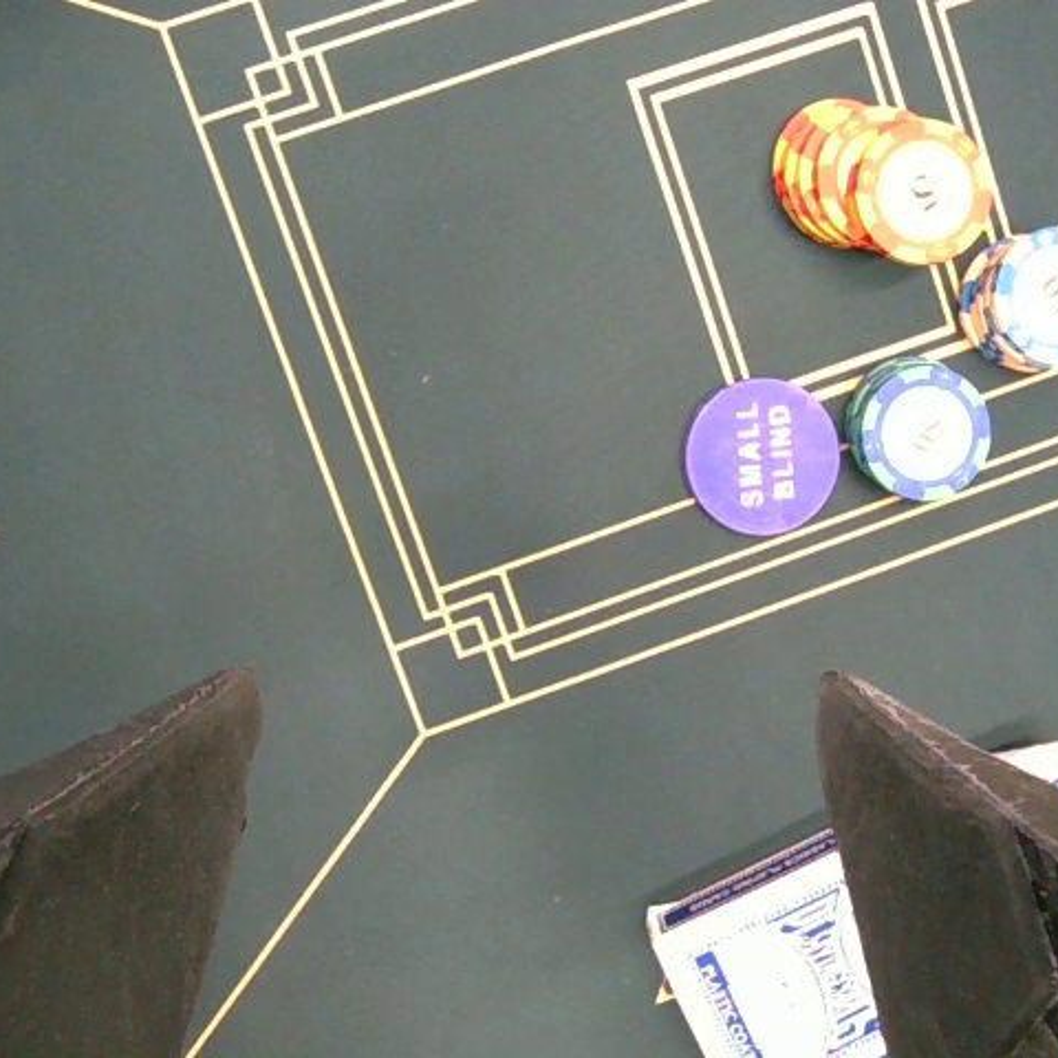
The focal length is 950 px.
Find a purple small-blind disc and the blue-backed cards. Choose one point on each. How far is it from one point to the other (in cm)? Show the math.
Purple small-blind disc: pixel (761, 457), depth ≈ 28.5 cm
Blue-backed cards: pixel (774, 959), depth ≈ 28.1 cm
Difference in the image plane ≈ 15.0 cm
Depth difference = 28.5 - 28.1 = 0.4 cm
Total distance = √(difference in the image plane² + depth difference²) = √(15.0² + 0.4²) = 15.0 cm
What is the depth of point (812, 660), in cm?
29.5
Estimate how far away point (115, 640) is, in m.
0.278
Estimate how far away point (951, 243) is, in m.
0.265
